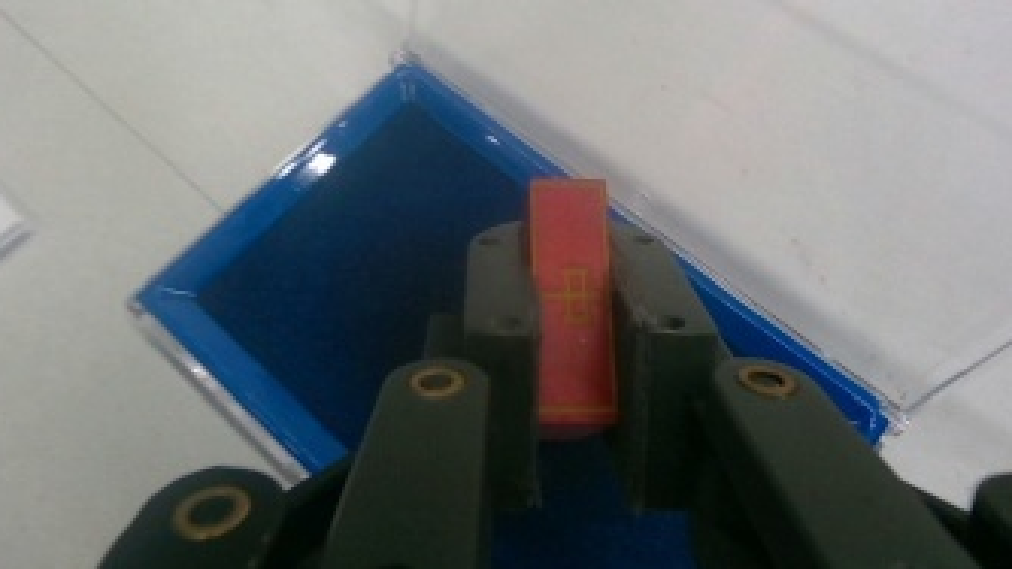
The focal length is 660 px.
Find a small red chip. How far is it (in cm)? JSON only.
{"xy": [571, 295], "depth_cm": 9.1}
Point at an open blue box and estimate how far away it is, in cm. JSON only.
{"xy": [362, 243], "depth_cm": 14.3}
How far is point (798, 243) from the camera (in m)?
0.162
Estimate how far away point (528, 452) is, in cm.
7.8
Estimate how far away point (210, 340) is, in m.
0.133
